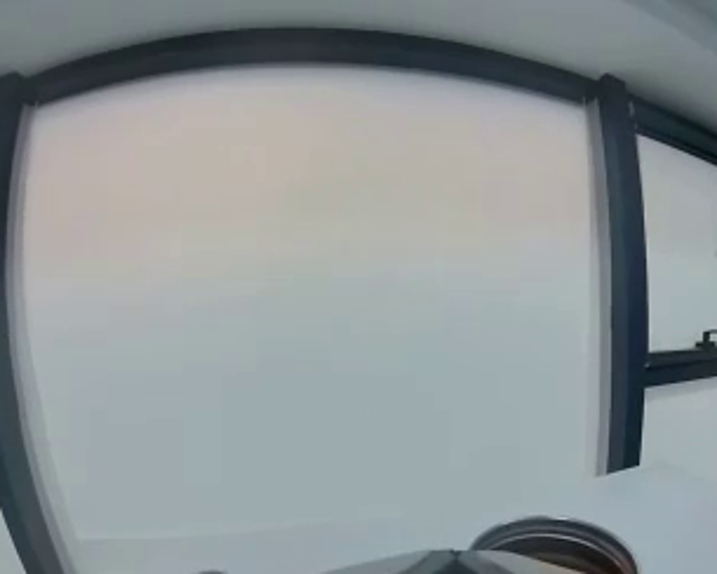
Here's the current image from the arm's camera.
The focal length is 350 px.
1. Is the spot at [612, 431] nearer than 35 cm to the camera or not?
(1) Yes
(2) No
2
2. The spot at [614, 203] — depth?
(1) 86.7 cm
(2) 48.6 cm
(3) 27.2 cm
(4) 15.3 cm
1
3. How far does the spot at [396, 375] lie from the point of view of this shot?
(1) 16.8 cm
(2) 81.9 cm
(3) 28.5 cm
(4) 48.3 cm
2
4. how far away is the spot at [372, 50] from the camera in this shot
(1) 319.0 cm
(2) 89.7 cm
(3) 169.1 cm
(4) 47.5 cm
2
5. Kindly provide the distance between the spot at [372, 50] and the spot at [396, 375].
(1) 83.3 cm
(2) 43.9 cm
1
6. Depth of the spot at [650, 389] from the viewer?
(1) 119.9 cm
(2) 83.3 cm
2
